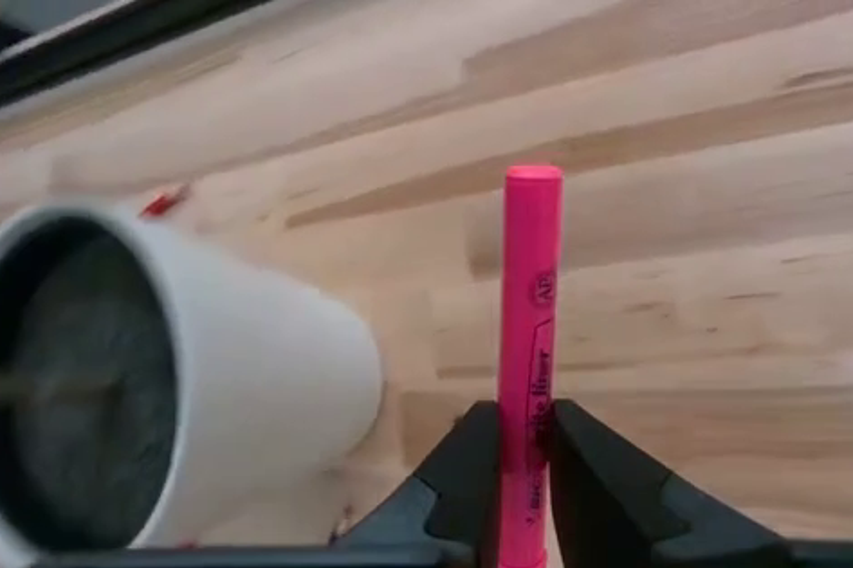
Operator: Is the pink pen at (531,363) less than 3.2 centimetres from where the fingers end? True or false?
Robot: True.
